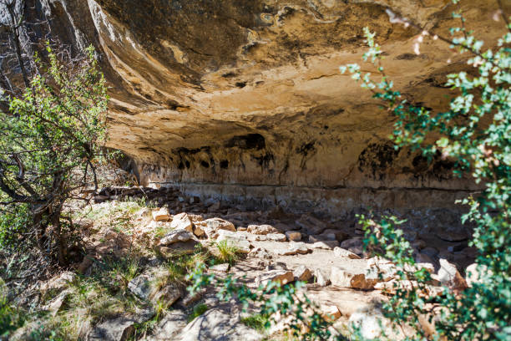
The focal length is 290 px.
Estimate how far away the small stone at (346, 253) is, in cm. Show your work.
Endpoints: (333, 249), (360, 258)
Actual size ≈ 33.0 cm
Apparent size = √((360 - 333)² + (258 - 249)²) = 28 px
Distance = focal length · actual size / apparent size = 290 · 33.0 / 28 = 341.8 cm
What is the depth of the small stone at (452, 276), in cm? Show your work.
Endpoints: (435, 275), (466, 286)
Actual size ≈ 23.9 cm
Apparent size = √((466 - 435)² + (286 - 275)²) = 33 px
Distance = focal length · actual size / apparent size = 290 · 23.9 / 33 = 210.0 cm
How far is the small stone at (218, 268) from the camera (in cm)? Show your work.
Endpoints: (209, 268), (229, 268)
Actual size ≈ 20.4 cm
Apparent size = 229 - 209 = 20 px
Distance = focal length · actual size / apparent size = 290 · 20.4 / 20 = 295.8 cm
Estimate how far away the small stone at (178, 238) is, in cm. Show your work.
Endpoints: (158, 242), (193, 236)
Actual size ≈ 41.1 cm
Apparent size = √((193 - 158)² + (242 - 236)²) = 36 px
Distance = focal length · actual size / apparent size = 290 · 41.1 / 36 = 331.1 cm
